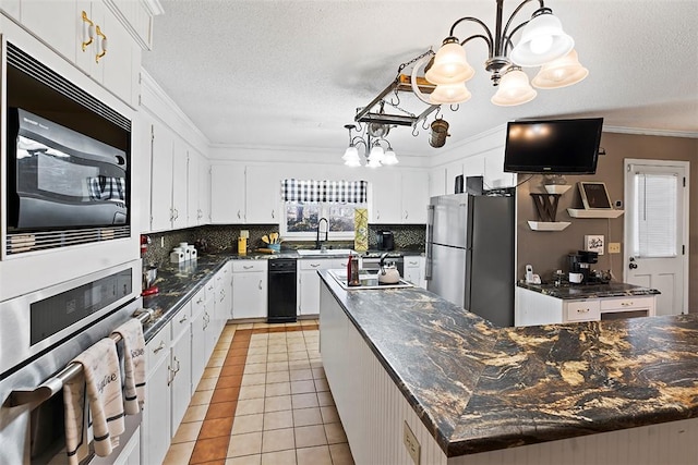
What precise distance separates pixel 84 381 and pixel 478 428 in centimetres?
111

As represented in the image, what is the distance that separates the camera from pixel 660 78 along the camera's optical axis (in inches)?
100

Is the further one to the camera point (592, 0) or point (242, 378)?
point (242, 378)

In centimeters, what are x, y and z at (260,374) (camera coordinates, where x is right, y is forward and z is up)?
(-82, 332, -131)

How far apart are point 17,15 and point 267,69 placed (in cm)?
167

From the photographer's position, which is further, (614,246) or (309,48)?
(614,246)

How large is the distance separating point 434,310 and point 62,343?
5.51ft

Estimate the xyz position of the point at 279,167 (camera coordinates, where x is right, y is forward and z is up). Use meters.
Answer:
(-1.00, 5.20, 0.95)

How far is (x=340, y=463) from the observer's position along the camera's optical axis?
2123 millimetres

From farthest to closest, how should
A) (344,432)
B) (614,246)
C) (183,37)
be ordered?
1. (614,246)
2. (344,432)
3. (183,37)

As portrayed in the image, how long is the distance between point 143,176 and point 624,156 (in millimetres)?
4572

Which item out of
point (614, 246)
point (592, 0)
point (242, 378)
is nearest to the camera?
point (592, 0)

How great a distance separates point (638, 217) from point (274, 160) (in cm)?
448

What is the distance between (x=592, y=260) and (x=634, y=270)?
88 cm

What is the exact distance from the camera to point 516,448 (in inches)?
38.7

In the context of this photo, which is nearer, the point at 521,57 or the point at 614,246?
the point at 521,57

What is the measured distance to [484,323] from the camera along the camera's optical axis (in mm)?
1852

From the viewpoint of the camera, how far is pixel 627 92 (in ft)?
9.11

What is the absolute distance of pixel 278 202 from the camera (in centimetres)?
526

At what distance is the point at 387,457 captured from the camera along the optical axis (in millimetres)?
1388

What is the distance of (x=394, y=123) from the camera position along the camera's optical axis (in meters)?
2.56

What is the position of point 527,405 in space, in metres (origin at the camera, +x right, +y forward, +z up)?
(0.51, 1.03, -0.50)

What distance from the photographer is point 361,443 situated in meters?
1.77
